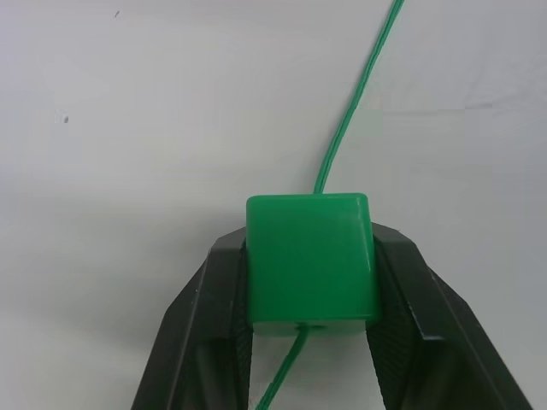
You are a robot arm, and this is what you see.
Q: Find the real distance, not the image one, between the spot at (323, 165) and the dark green block @ (310, 257).
[A] 2 centimetres [B] 5 centimetres [C] 10 centimetres
A: [B]
Q: Is the dark green block @ (310, 257) in excess of 3.5 centimetres from the lens?
[A] No [B] Yes
A: [B]
Q: Measure the straight-line distance from the spot at (481, 96) to the spot at (339, 82).
[A] 2 centimetres [B] 5 centimetres
A: [B]
Q: Estimate depth: the spot at (389, 386).
[A] 1 centimetre [B] 2 centimetres [C] 4 centimetres [D] 7 centimetres
A: [D]
Q: Judging by depth only, is the spot at (314, 202) nearer to the viewer than the spot at (323, 165)?
[A] No [B] Yes
A: [B]
Q: The spot at (481, 96) is less than 9 centimetres from camera, true?
[A] Yes [B] No
A: [B]
Q: Depth estimate for the spot at (249, 361), please.
[A] 12 centimetres [B] 8 centimetres
A: [B]
